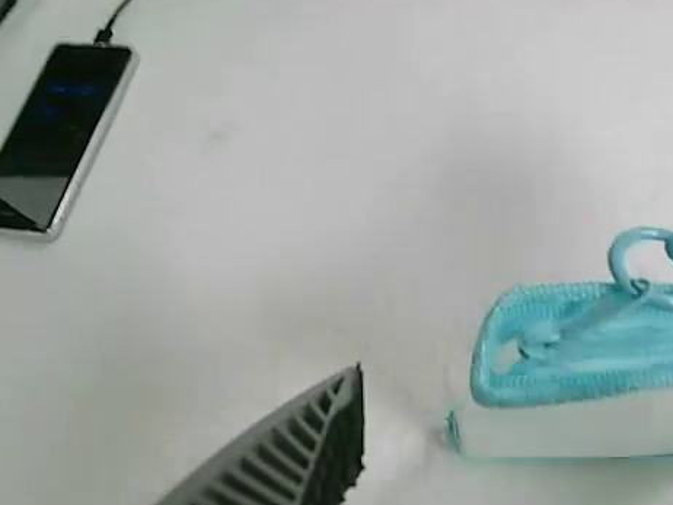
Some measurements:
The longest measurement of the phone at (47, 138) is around 14.6 cm.
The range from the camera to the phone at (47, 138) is 42.9 cm.
